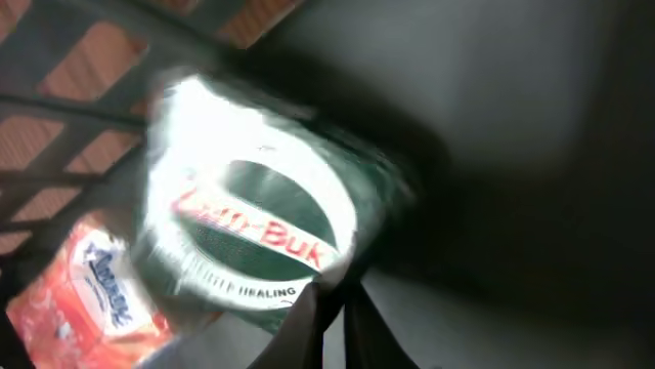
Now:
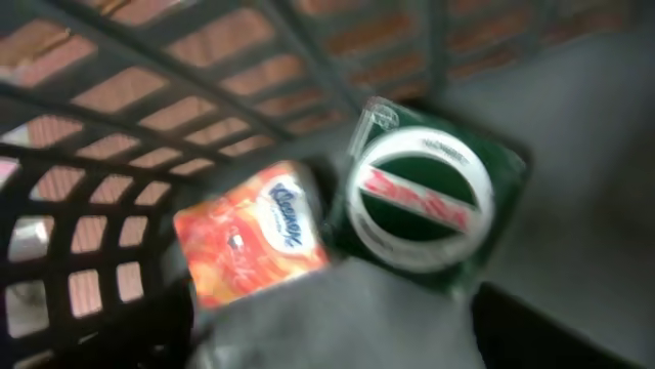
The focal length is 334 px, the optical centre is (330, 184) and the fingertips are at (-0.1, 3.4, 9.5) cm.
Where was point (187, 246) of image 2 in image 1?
[27, 344]
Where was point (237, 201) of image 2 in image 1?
[53, 279]
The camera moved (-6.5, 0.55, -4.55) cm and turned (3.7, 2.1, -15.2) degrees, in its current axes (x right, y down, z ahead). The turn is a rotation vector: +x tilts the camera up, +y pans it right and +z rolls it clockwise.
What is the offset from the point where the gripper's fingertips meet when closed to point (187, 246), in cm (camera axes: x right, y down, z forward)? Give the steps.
Match in image 1: (27, 344)
Lens distortion: small
With the camera's turn undone = (27, 344) rotated by (-3.7, -2.1, 15.2) degrees = (-41, 284)
Parallax in x = -41 − 187 = -228 px
Pixels from centre = -41 − 330 = -371 px
Depth = (focal length × move right − pixels from centre × move ahead) ÷ parallax = (334 × (-6.5) − (-371) × (-4.55)) ÷ (-228) = (-2171 − 1688.05) ÷ (-228) = -3859.05 ÷ (-228) = 16.9 cm
Right of the camera = (x − centre x) × depth ÷ focal length = (187 − 330) × 16.9 ÷ 334 = -7.2 cm
Down from the camera = (y − centre y) × depth ÷ focal length = (246 − 184) × 16.9 ÷ 334 = 3.1 cm
Offset = (right, down, depth) − fingertips = (-7.2, 3.1, 16.9) − (-0.1, 3.4, 9.5) = (-7.1, -0.3, 7.4) cm
If I closed now, would that point be between the fingertips? no
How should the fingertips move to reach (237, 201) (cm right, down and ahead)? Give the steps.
Match in image 1: (53, 279)
Lens distortion: small
With the camera's turn undone = (53, 279) rotated by (-3.7, -2.1, 15.2) degrees = (9, 224)
Parallax in x = 9 − 237 = -228 px
Pixels from centre = 9 − 330 = -321 px
Depth = (focal length × move right − pixels from centre × move ahead) ÷ parallax = (334 × (-6.5) − (-321) × (-4.55)) ÷ (-228) = (-2171 − 1460.55) ÷ (-228) = -3631.55 ÷ (-228) = 15.9 cm
Right of the camera = (x − centre x) × depth ÷ focal length = (237 − 330) × 15.9 ÷ 334 = -4.4 cm
Down from the camera = (y − centre y) × depth ÷ focal length = (201 − 184) × 15.9 ÷ 334 = 0.8 cm
Offset = (right, down, depth) − fingertips = (-4.4, 0.8, 15.9) − (-0.1, 3.4, 9.5) = (-4.3, -2.6, 6.4) cm
If I closed now, would that point be between the fingertips? no
